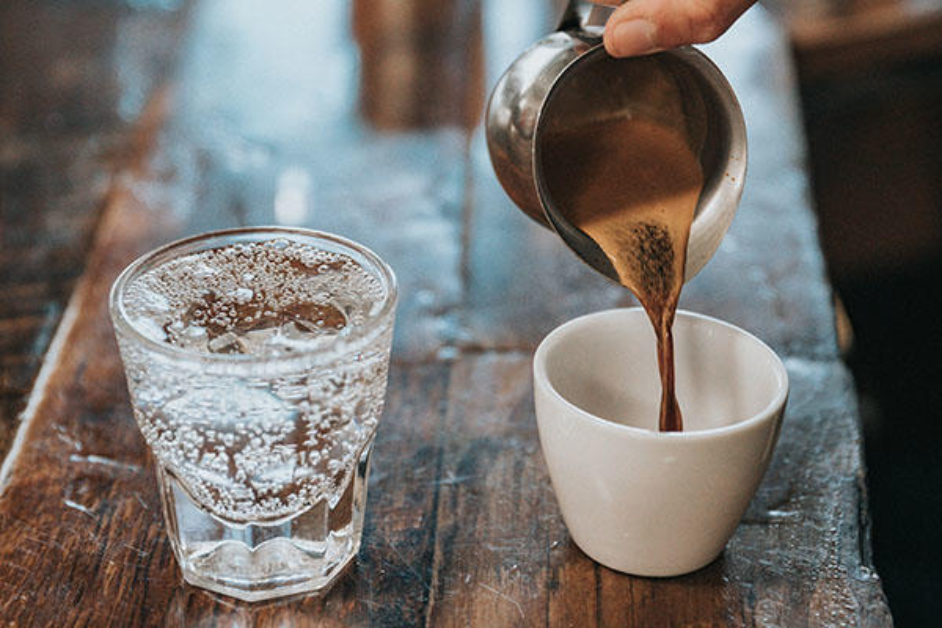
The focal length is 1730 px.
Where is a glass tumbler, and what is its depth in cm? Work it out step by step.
Location: (258, 397)
Edge pixels: (248, 228), (267, 595)
Apparent span = sqrt((267 - 248)**2 + (595 - 228)**2) = 367 px
Physical span ~ 9.5 cm
Depth = focal length * physical span / apparent span = 1730 * 9.5 / 367 = 44.8 cm
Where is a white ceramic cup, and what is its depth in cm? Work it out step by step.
Location: (641, 462)
Edge pixels: (638, 308), (660, 575)
Apparent span = sqrt((660 - 638)**2 + (575 - 308)**2) = 268 px
Physical span ~ 7.0 cm
Depth = focal length * physical span / apparent span = 1730 * 7.0 / 268 = 45.2 cm
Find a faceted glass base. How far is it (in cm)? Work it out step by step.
Location: (266, 544)
Edge pixels: (173, 547), (360, 537)
Apparent span = sqrt((360 - 173)**2 + (547 - 537)**2) = 187 px
Physical span ~ 4.9 cm
Depth = focal length * physical span / apparent span = 1730 * 4.9 / 187 = 45.3 cm
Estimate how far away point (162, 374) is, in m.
0.42
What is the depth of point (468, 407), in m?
0.54
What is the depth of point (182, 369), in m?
0.42
